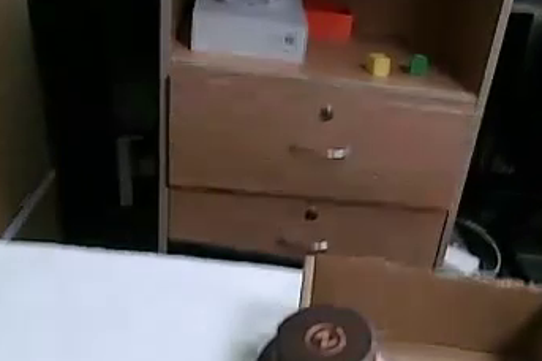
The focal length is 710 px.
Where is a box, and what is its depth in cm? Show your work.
Location: (269, 32)
Edges: (193, 13), (305, 26)
Size in pixels = sqrt((305 - 193)**2 + (26 - 13)**2) = 113 px
Physical size ~ 20.1 cm
Depth = focal length * physical size / size in pixels = 710 * 20.1 / 113 = 126.3 cm
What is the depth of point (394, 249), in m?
1.406
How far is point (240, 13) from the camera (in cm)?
130.7
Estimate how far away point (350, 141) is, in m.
1.285
